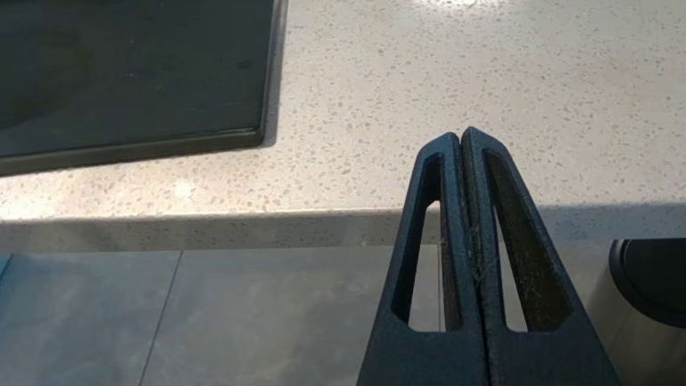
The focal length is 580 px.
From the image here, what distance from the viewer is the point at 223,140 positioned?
0.357m

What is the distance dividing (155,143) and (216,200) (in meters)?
0.058

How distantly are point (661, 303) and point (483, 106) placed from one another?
0.554 metres

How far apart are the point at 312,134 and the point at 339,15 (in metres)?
0.126

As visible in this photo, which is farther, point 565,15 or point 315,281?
point 315,281

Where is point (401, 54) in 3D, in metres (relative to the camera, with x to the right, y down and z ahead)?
(0.042, -0.098, 0.399)

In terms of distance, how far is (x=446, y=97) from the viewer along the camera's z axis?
0.366 meters

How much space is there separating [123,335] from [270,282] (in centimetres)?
29.5

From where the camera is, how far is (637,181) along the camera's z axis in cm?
30.3

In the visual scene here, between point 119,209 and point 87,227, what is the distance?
23 millimetres

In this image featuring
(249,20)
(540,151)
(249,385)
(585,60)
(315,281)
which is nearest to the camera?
(540,151)

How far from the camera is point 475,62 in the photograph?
0.383 m

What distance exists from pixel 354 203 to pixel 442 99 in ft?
0.323

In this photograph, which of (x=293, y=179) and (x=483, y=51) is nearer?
(x=293, y=179)

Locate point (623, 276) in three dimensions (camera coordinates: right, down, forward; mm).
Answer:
(398, 120, 769)

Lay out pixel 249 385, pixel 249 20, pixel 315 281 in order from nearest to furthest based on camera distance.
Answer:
1. pixel 249 20
2. pixel 249 385
3. pixel 315 281

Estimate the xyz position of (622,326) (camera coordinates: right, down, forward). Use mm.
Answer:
(411, 198, 797)

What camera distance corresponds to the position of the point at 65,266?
4.264 ft

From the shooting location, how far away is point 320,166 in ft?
1.129

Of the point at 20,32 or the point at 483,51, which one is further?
the point at 20,32

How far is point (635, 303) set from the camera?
743 mm

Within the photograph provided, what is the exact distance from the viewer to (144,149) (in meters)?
0.363

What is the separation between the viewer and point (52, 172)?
374 millimetres
